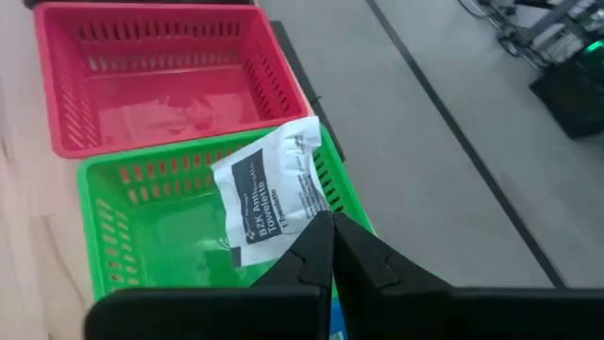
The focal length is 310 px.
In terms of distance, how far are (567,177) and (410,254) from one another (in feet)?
4.365

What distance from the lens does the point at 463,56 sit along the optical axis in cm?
204.4

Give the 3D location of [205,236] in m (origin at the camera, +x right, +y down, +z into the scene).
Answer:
(-0.069, 0.046, 0.217)

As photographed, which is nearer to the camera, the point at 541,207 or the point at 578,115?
the point at 541,207

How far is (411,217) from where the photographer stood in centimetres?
135.5

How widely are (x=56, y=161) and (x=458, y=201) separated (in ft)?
5.172

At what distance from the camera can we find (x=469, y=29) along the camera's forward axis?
2223 mm

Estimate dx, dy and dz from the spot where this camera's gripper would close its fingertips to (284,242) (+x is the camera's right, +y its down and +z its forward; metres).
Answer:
(-0.018, 0.009, 0.009)

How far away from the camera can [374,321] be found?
6.2cm

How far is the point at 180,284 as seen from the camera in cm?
20.0

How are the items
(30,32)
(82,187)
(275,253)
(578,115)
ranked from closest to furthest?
(275,253)
(82,187)
(30,32)
(578,115)

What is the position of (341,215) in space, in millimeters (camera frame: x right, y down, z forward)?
(13, 15, 103)

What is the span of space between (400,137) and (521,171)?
0.792 metres

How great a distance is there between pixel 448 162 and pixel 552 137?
0.972 m

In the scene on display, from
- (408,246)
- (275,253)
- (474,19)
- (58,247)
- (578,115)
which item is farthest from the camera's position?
(474,19)

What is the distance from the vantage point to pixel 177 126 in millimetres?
246

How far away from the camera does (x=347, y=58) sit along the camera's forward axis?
1664mm

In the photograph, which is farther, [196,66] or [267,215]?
[196,66]

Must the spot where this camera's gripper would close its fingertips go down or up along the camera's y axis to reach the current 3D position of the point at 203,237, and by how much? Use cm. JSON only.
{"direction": "down", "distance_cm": 2.8}

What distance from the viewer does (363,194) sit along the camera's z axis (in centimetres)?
132.9

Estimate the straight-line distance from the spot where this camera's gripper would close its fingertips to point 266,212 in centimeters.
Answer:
2.9

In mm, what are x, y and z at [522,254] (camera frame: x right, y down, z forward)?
(1061, 402, 1470)

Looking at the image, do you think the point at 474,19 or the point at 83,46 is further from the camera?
the point at 474,19

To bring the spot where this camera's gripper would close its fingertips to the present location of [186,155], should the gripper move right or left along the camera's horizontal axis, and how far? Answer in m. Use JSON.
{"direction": "left", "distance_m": 0.082}

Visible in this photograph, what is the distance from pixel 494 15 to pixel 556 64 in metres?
0.614

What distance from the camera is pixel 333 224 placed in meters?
0.094

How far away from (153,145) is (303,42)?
157.2cm
